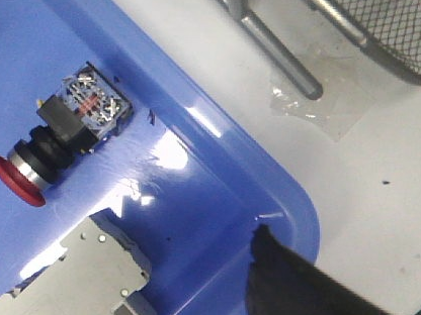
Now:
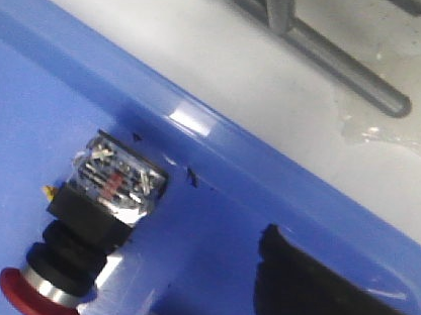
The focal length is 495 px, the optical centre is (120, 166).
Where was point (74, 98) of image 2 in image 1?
[75, 40]
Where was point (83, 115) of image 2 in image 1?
[79, 55]
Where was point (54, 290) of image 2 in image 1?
[31, 172]
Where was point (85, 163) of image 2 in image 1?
[72, 83]
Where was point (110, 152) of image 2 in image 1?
[92, 80]
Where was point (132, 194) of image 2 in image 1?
[101, 112]
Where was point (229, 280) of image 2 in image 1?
[163, 199]
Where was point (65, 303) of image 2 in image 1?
[37, 184]
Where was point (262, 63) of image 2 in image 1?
[222, 42]
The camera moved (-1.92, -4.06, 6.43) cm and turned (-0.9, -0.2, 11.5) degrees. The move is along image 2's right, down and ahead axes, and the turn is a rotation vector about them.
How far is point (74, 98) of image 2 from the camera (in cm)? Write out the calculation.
Match in image 1: (75, 40)
Lens distortion: small
Corrected for the turn = (75, 40) rotated by (0.9, 0.2, -11.5) degrees = (51, 43)
Parallax in y = 43 - 98 = -55 px
Pixels from centre = 43 - 166 = -123 px
Depth = (focal length * move down - pixels from centre * move ahead) / parallax = (495 * (-4.06) - (-123) * 6.43) / (-55) = (-2009.7 - (-790.89)) / (-55) = -1218.81 / (-55) = 22.2 cm
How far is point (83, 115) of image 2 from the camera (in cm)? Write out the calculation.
Match in image 1: (79, 55)
Lens distortion: small
Corrected for the turn = (79, 55) rotated by (0.9, 0.2, -11.5) degrees = (58, 57)
Parallax in y = 57 - 115 = -58 px
Pixels from centre = 57 - 166 = -109 px
Depth = (focal length * move down - pixels from centre * move ahead) / parallax = (495 * (-4.06) - (-109) * 6.43) / (-58) = (-2009.7 - (-700.87)) / (-58) = -1308.83 / (-58) = 22.6 cm
